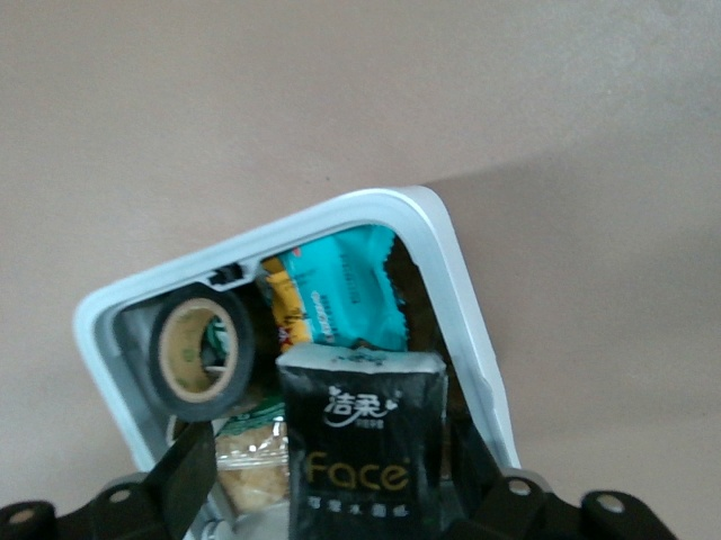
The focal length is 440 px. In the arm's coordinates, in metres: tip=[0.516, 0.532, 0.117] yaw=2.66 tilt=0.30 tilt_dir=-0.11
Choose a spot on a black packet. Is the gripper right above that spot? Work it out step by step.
Black packet: at (361, 451)
Spot straight below the gripper: (334, 430)
Offset right in the picture ~ 0.017 m
Offset up in the picture ~ 0.009 m (as if seen from straight overhead; perspective puts the point's pixel below the landing spot)
Picture right, in the arm's axes = (cos(yaw), sin(yaw)) = (cos(2.66), sin(2.66)) = (-0.886, 0.463)
Picture up, in the arm's axes = (-sin(yaw), cos(yaw)) = (-0.463, -0.886)
Move = offset right * picture right + offset up * picture up = 0.017 * (-0.886, 0.463) + 0.009 * (-0.463, -0.886) = (-0.019, 0.000) m
New position = tip + move = (0.516, 0.532) + (-0.019, 0.000) = (0.497, 0.532) m
Length of the move = sqrt((-0.019)**2 + 0.000**2) = 0.019 m
Lined up (within 0.02 m)? 0.019 < 0.02, so yes
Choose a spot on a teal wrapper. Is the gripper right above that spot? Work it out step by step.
Teal wrapper: at (344, 299)
Spot straight below the gripper: (334, 430)
Offset right in the picture ~ 0.006 m
Offset up in the picture ~ 0.053 m
Picture right, in the arm's axes = (cos(yaw), sin(yaw)) = (cos(2.66), sin(2.66)) = (-0.886, 0.463)
Picture up, in the arm's axes = (-sin(yaw), cos(yaw)) = (-0.463, -0.886)
Move = offset right * picture right + offset up * picture up = 0.006 * (-0.886, 0.463) + 0.053 * (-0.463, -0.886) = (-0.030, -0.044) m
New position = tip + move = (0.516, 0.532) + (-0.030, -0.044) = (0.486, 0.488) m
Length of the move = sqrt((-0.030)**2 + (-0.044)**2) = 0.053 m
Lined up (within 0.02 m)? 0.053 >= 0.02, so no
